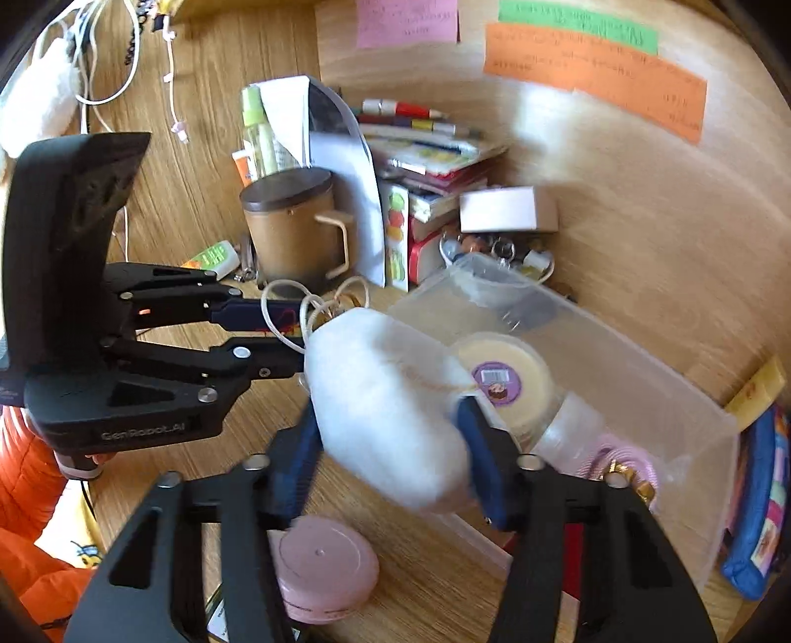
To fit around the white drawstring pouch at pixel (385, 385), the fingers should spread 48 mm.
From the lens, the white drawstring pouch at pixel (385, 385) is about 93 mm away.
